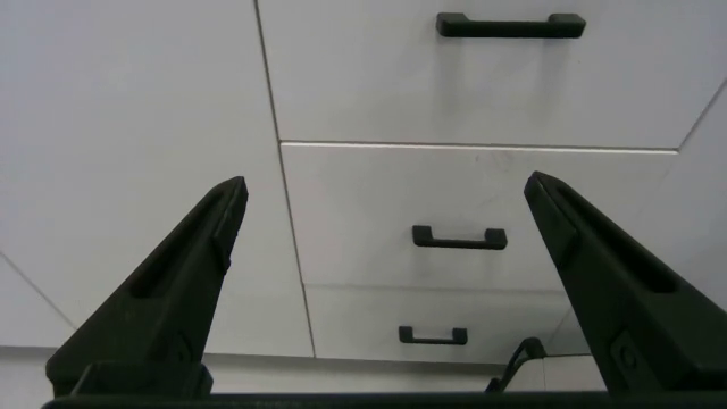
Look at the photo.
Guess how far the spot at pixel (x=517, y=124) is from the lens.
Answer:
The camera is 31.8 centimetres from the spot at pixel (x=517, y=124).
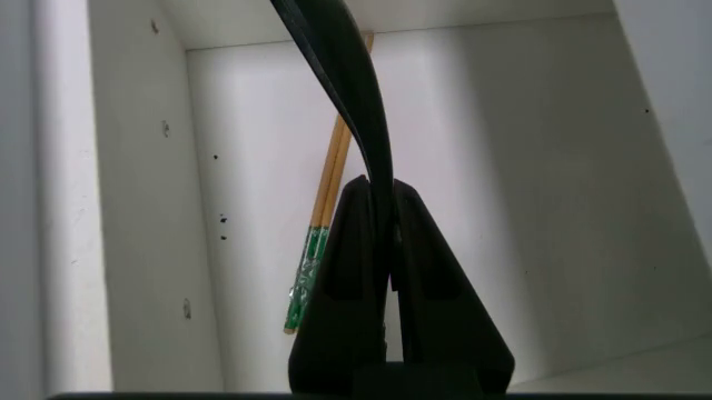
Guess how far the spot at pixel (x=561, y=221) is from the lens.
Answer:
The camera is 28.3 centimetres from the spot at pixel (x=561, y=221).
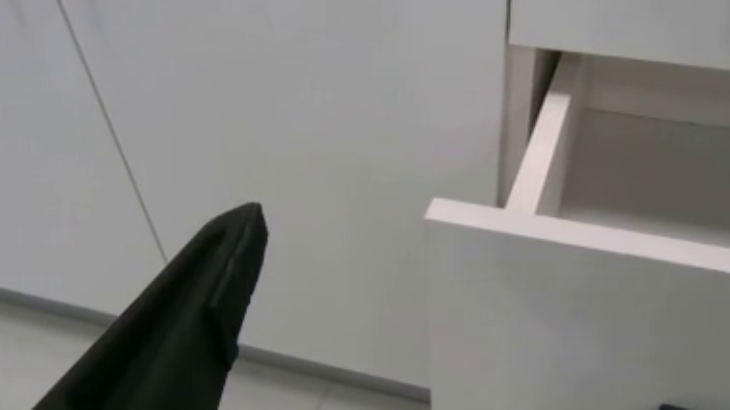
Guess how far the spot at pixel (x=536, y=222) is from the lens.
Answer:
The camera is 27.0 centimetres from the spot at pixel (x=536, y=222).
